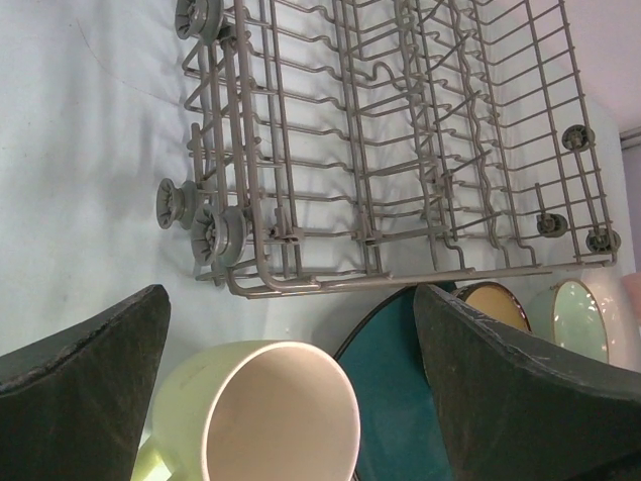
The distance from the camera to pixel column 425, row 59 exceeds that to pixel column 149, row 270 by 8.8 inches.
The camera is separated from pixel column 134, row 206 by 10.3 inches.
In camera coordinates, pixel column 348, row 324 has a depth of 13.8 inches.
